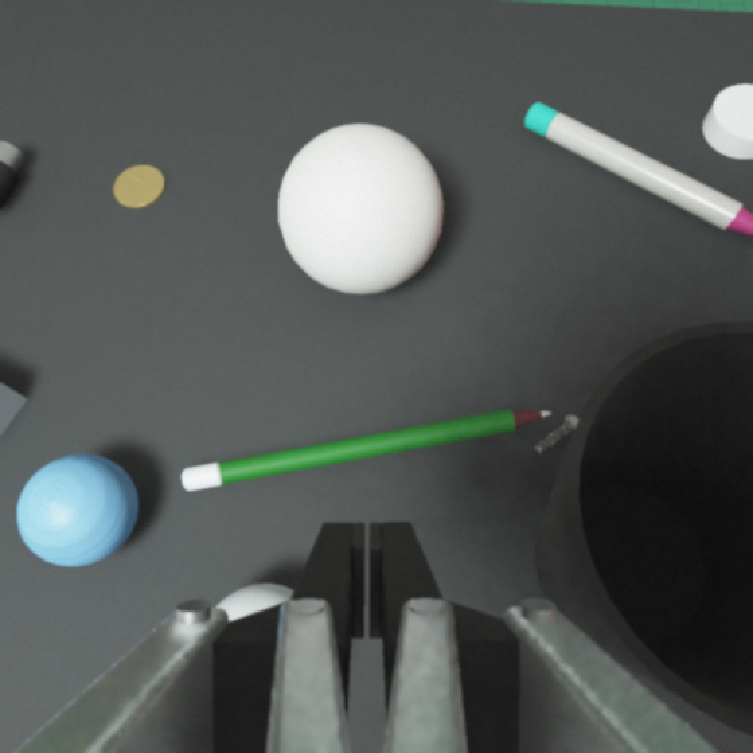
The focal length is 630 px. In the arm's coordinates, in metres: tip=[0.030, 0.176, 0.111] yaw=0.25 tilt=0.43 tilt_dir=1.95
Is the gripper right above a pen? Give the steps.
Pen: pixel (357, 448)
Spot straight below the gripper: (383, 592)
Offset right in the image ≈ -0.010 m
Offset up in the image ≈ 0.052 m
Image right, in the arm's axes = (cos(yaw), sin(yaw)) = (cos(0.25), sin(0.25)) = (0.969, 0.247)
Image up, in the arm's axes = (-sin(yaw), cos(yaw)) = (-0.247, 0.969)
Move = offset right × image right + offset up × image up = -0.010 × (0.969, 0.247) + 0.052 × (-0.247, 0.969) = (-0.023, 0.048) m
Goal = tip + move = (0.030, 0.176) + (-0.023, 0.048) = (0.007, 0.224) m
Distance to move = √((-0.023)² + 0.048²) = 0.053 m
Lined up (within 0.02 m)? 0.053 ≥ 0.02, so no
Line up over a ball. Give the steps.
Ball: pixel (77, 510)
Spot straight below the gripper: (383, 592)
Offset right in the image ≈ -0.102 m
Offset up in the image ≈ 0.025 m
Image right, in the arm's axes = (cos(yaw), sin(yaw)) = (cos(0.25), sin(0.25)) = (0.969, 0.247)
Image up, in the arm's axes = (-sin(yaw), cos(yaw)) = (-0.247, 0.969)
Move = offset right × image right + offset up × image up = -0.102 × (0.969, 0.247) + 0.025 × (-0.247, 0.969) = (-0.105, -0.001) m
Goal = tip + move = (0.030, 0.176) + (-0.105, -0.001) = (-0.075, 0.175) m
Distance to move = √((-0.105)² + (-0.001)²) = 0.105 m
Lined up already (within 0.02 m)? 0.105 ≥ 0.02, so no
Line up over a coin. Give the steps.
Coin: pixel (139, 187)
Spot straight below the gripper: (383, 592)
Offset right in the image ≈ -0.118 m
Offset up in the image ≈ 0.188 m
Image right, in the arm's axes = (cos(yaw), sin(yaw)) = (cos(0.25), sin(0.25)) = (0.969, 0.247)
Image up, in the arm's axes = (-sin(yaw), cos(yaw)) = (-0.247, 0.969)
Move = offset right × image right + offset up × image up = -0.118 × (0.969, 0.247) + 0.188 × (-0.247, 0.969) = (-0.161, 0.153) m
Goal = tip + move = (0.030, 0.176) + (-0.161, 0.153) = (-0.131, 0.329) m
Distance to move = √((-0.161)² + 0.153²) = 0.222 m
Lined up already (within 0.02 m)? 0.222 ≥ 0.02, so no
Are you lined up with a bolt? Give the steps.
Bolt: pixel (557, 433)
Spot straight below the gripper: (383, 592)
Offset right in the image ≈ 0.069 m
Offset up in the image ≈ 0.059 m
Image right, in the arm's axes = (cos(yaw), sin(yaw)) = (cos(0.25), sin(0.25)) = (0.969, 0.247)
Image up, in the arm's axes = (-sin(yaw), cos(yaw)) = (-0.247, 0.969)
Move = offset right × image right + offset up × image up = 0.069 × (0.969, 0.247) + 0.059 × (-0.247, 0.969) = (0.052, 0.074) m
Goal = tip + move = (0.030, 0.176) + (0.052, 0.074) = (0.082, 0.250) m
Distance to move = √(0.052² + 0.074²) = 0.090 m
Lined up (within 0.02 m)? 0.090 ≥ 0.02, so no
